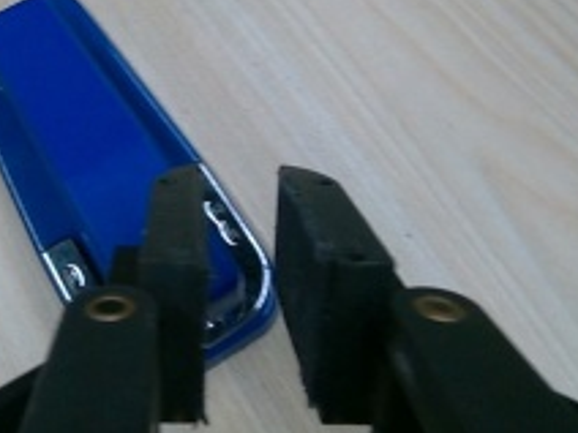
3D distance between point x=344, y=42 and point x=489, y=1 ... 0.056 metres.
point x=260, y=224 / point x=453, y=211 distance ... 0.060 metres.
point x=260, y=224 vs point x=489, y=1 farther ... Point x=489, y=1.
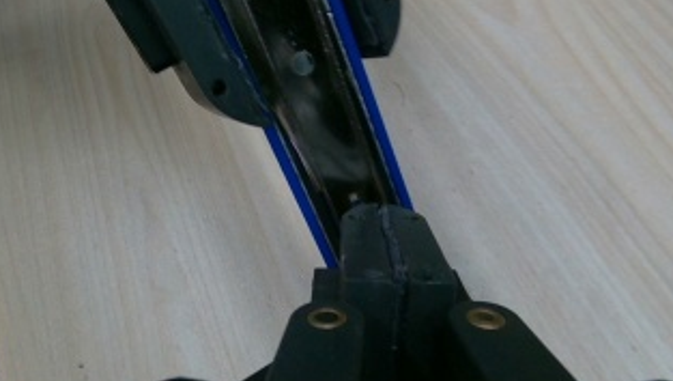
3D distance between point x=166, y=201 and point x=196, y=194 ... 0.012 metres.
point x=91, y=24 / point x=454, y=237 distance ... 0.196 metres.
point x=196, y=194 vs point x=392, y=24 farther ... Point x=196, y=194.
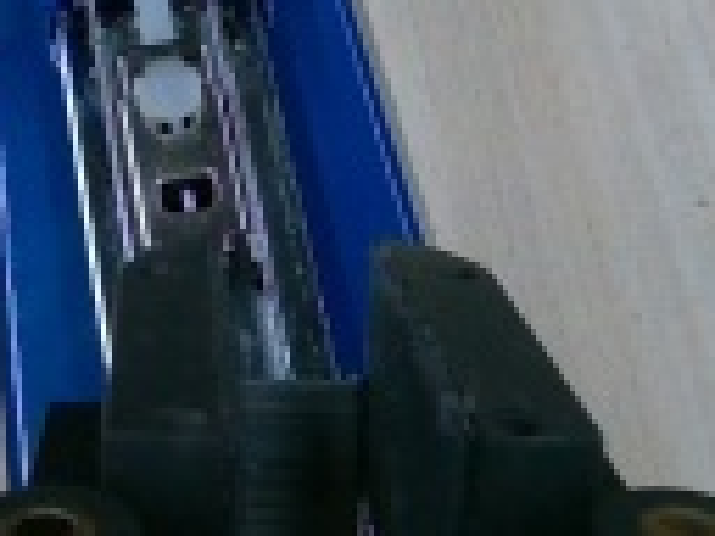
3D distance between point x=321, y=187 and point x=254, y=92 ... 0.018 metres.
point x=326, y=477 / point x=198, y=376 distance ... 0.021 metres.
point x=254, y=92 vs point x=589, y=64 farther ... Point x=589, y=64.
